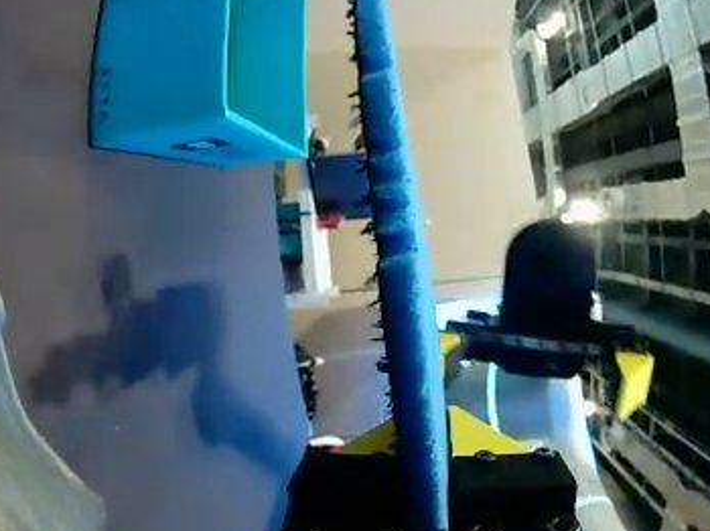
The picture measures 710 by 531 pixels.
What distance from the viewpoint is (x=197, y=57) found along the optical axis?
0.300 metres

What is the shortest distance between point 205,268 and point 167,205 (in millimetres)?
128

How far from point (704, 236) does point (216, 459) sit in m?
5.666

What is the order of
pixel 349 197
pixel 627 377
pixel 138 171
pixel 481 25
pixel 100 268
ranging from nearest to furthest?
pixel 627 377
pixel 100 268
pixel 138 171
pixel 349 197
pixel 481 25

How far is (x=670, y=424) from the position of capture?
4.580 m

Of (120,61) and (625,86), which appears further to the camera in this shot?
(625,86)

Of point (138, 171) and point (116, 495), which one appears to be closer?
point (116, 495)

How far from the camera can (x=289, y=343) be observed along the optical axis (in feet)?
3.299

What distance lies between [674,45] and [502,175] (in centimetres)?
367.9

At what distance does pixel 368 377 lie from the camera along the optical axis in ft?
7.065

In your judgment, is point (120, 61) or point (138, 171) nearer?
point (120, 61)

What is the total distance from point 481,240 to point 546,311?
6.954 ft

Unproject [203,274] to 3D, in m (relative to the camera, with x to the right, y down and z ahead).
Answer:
(-0.212, 0.014, 0.575)

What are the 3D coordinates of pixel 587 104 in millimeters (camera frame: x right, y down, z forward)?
(3500, -2504, 5565)

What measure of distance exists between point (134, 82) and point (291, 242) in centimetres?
152.5

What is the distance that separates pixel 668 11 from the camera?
3401 millimetres

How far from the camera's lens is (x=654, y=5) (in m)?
3.730

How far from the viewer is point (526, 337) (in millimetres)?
265

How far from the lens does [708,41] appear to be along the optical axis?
2.958m

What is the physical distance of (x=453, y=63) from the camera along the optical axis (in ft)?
7.929

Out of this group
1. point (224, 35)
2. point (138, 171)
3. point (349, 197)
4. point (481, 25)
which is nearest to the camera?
point (224, 35)

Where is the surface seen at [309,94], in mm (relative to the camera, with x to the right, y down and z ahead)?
(-301, -1013, 2424)

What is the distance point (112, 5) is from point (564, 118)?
288.72 inches
